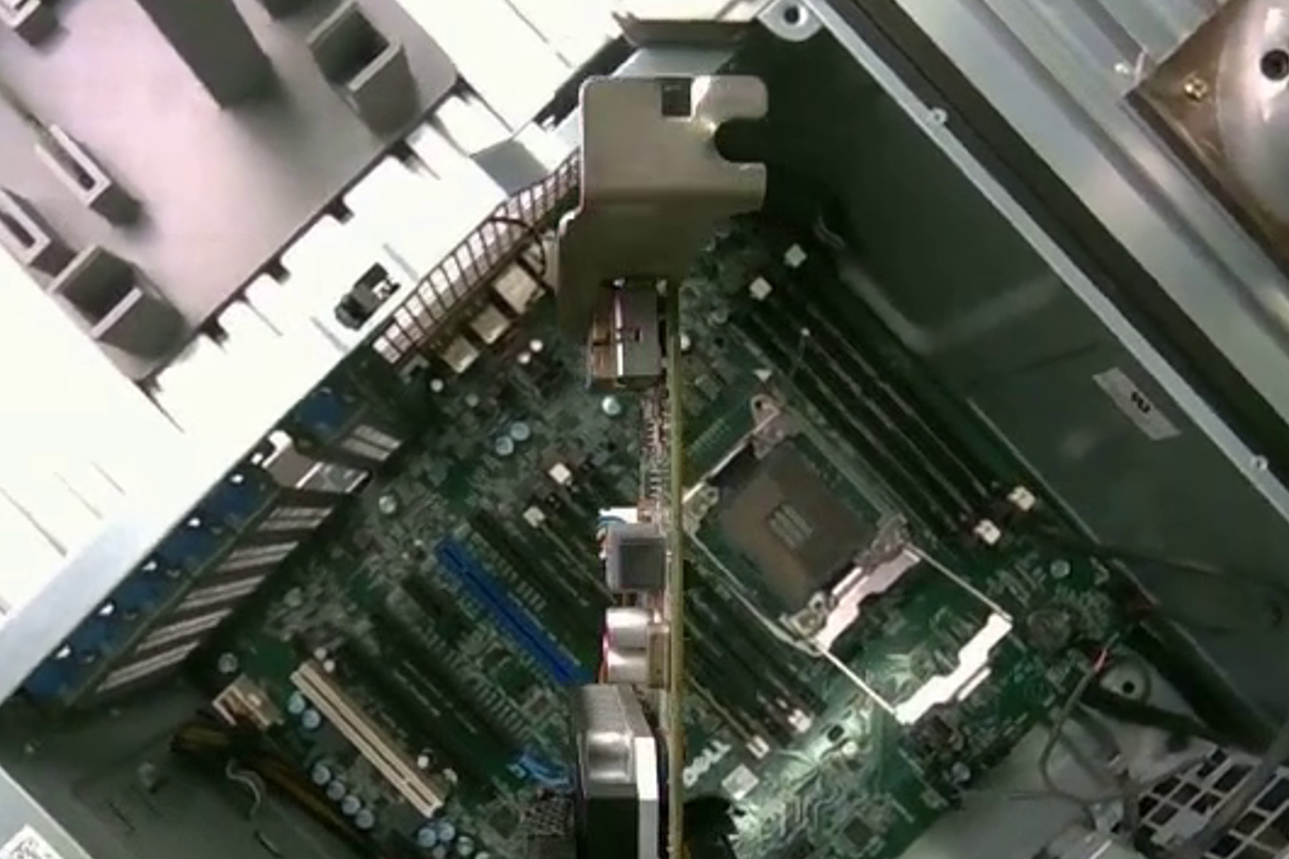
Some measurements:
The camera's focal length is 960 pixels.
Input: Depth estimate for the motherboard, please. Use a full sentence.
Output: Measured from the camera, the motherboard is 426 millimeters away.
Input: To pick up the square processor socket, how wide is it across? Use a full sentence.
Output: The breadth of the square processor socket is about 58 millimeters.
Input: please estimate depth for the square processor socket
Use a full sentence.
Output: The square processor socket sits 423 millimeters from the camera.
